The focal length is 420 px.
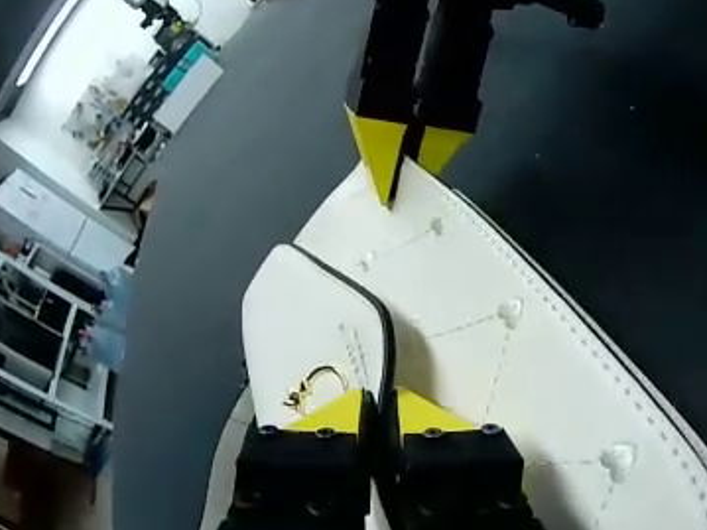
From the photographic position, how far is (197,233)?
53.5cm

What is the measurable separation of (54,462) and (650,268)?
4.009 meters

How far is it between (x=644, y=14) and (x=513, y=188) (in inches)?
5.78

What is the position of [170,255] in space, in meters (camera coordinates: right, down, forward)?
(-0.278, -0.013, 0.591)

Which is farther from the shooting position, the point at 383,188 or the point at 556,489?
the point at 383,188

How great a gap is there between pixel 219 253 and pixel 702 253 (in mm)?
422

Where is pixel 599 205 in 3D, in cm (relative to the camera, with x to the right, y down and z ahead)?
(10.4, -2.4, 15.3)

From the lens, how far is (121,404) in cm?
46.8

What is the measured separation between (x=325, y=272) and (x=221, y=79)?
1362mm

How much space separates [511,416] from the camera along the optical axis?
0.113 metres

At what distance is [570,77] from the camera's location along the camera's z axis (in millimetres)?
196

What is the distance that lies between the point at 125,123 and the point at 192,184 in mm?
5114

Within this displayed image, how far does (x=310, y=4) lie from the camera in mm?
919

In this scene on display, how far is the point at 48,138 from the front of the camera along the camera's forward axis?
14.957 ft

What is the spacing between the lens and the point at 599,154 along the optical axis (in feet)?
0.534

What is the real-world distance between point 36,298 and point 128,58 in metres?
3.190

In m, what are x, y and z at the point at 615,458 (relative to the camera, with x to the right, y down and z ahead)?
(0.073, 0.056, 0.092)

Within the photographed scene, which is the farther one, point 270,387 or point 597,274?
point 270,387

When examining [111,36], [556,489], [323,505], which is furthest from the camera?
[111,36]

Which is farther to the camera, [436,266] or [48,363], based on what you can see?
[48,363]

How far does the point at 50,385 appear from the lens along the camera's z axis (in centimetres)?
269.9

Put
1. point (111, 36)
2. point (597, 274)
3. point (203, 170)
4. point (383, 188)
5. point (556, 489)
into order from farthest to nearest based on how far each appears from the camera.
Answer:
point (111, 36), point (203, 170), point (383, 188), point (597, 274), point (556, 489)

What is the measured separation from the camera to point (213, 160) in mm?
681
